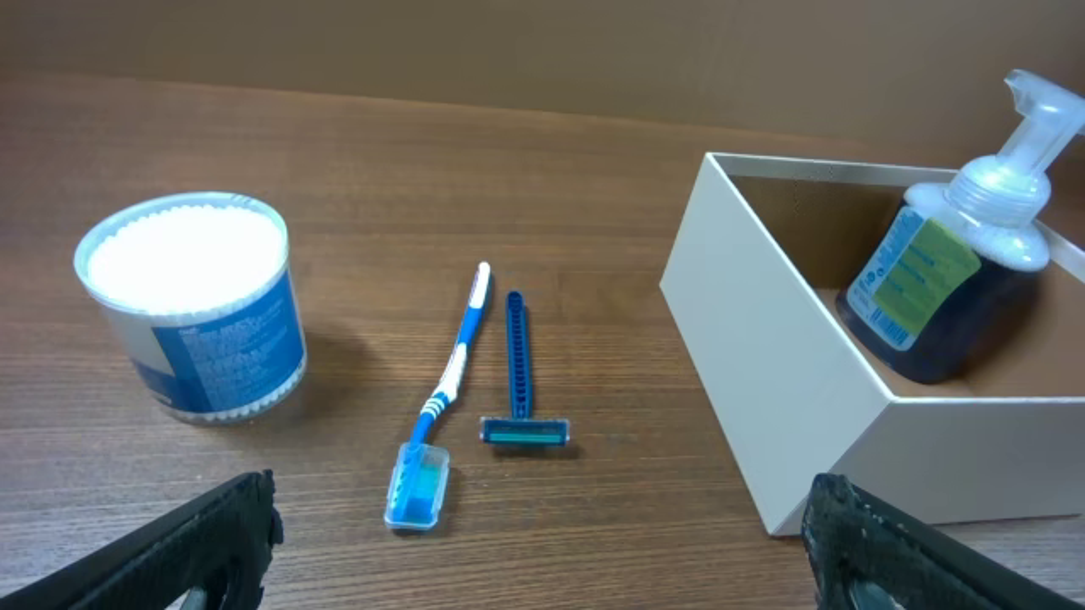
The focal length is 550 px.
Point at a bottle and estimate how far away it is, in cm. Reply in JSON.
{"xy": [958, 261], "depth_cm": 30.4}
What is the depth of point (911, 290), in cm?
33.2
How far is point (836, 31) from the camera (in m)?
0.574
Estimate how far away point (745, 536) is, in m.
0.258
